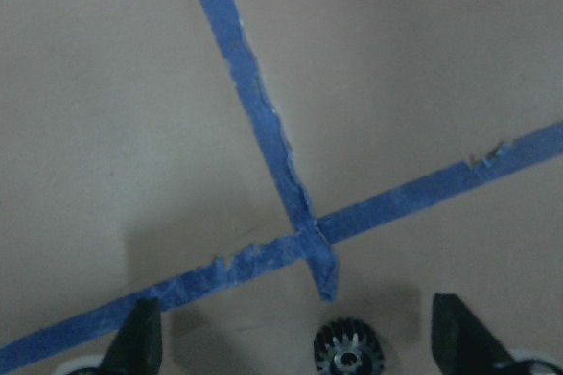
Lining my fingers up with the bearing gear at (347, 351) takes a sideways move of 1.7cm to the right.
